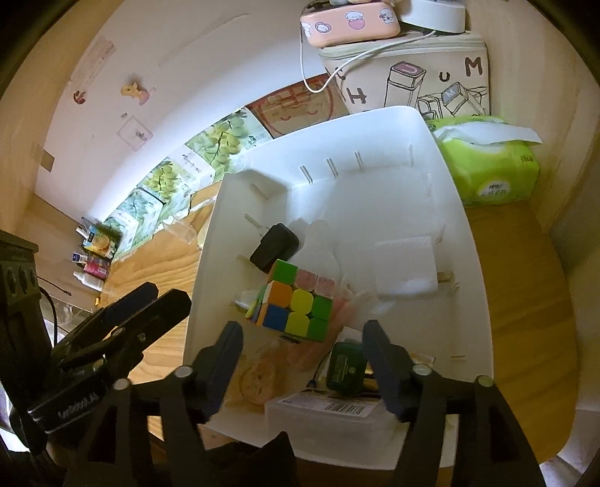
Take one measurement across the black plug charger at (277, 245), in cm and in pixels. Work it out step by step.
Physical size ≈ 5.9 cm
Edges: (258, 268), (291, 231)
Size in the image = √((291 − 258)² + (268 − 231)²) = 50 px
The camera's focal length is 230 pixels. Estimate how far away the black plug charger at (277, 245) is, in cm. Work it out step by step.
Depth = focal length × physical size ÷ size in the image = 230 × 5.9 ÷ 50 = 27.1 cm
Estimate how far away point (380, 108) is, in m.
0.204
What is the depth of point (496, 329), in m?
0.155
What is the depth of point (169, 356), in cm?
31.8
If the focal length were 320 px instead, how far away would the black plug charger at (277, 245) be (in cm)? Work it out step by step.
Depth = focal length × physical size ÷ size in the image = 320 × 5.9 ÷ 50 = 37.8 cm
